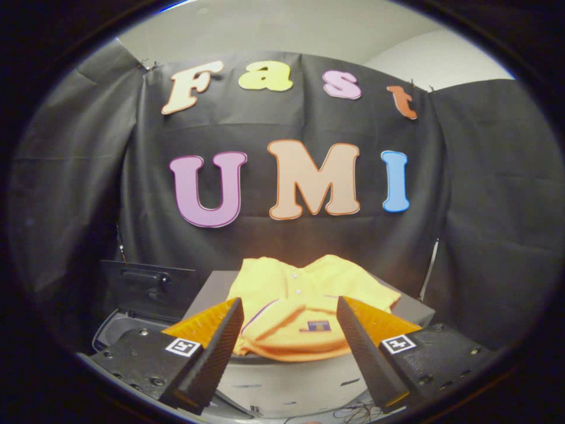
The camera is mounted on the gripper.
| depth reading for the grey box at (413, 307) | 20.8cm |
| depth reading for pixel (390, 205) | 66.2cm |
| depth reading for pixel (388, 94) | 65.0cm |
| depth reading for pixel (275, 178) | 62.3cm |
